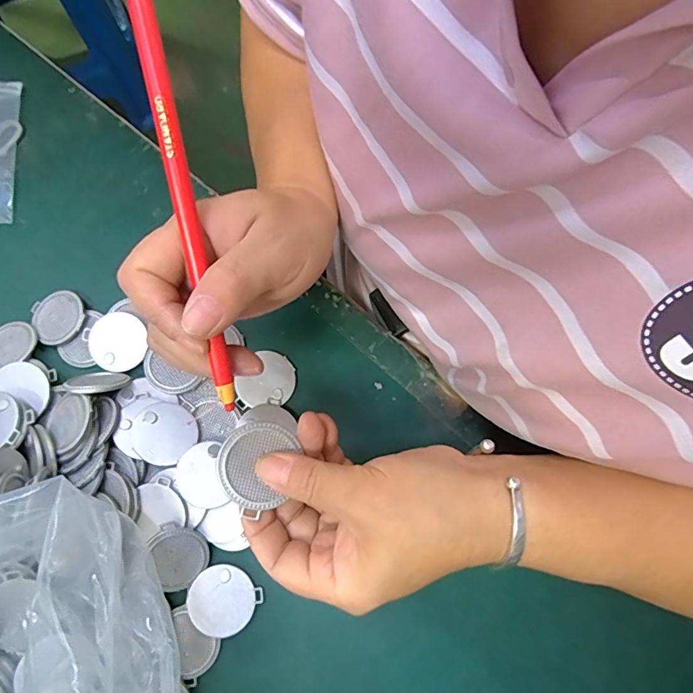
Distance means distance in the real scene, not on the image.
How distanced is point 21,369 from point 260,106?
22.9 centimetres

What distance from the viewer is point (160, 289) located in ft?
0.630

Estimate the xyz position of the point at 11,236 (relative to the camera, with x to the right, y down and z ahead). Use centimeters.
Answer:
(-25.7, -8.3, 35.8)

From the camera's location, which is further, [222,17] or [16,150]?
[222,17]

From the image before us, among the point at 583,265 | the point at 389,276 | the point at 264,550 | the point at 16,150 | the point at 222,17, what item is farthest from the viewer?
the point at 222,17

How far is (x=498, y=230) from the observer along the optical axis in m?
0.198

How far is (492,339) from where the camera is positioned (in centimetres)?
22.4

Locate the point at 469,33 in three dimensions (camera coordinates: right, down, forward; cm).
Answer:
(4.0, -10.3, 17.6)

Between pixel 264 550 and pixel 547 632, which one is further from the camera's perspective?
pixel 547 632

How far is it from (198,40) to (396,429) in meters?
1.456

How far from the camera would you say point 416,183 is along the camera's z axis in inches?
8.35

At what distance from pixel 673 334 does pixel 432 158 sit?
106mm

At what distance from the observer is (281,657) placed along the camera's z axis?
0.266m

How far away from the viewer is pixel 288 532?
0.719ft

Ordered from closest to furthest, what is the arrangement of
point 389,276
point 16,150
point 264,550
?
point 264,550
point 389,276
point 16,150

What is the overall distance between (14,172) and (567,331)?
0.409 meters

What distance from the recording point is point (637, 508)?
0.670ft

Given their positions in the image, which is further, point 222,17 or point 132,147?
point 222,17

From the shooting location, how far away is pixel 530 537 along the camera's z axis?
19.1 centimetres

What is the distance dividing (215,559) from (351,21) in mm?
288

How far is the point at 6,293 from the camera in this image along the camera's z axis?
340mm

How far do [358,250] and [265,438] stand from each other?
114mm

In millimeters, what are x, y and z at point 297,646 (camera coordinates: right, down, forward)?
(-30, 184, 268)
